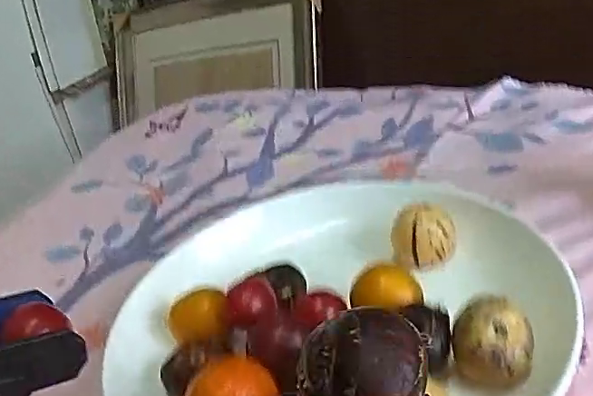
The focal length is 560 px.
Q1. Teleop here, how wide is the small yellow fruit @ (422, 235) so I can set the jaws?
A1. My estimate is 0.040 m.

Q2. ok so the white plate and the small yellow fruit @ (422, 235), which one is further away from the camera in this shot
A2. The white plate is deeper.

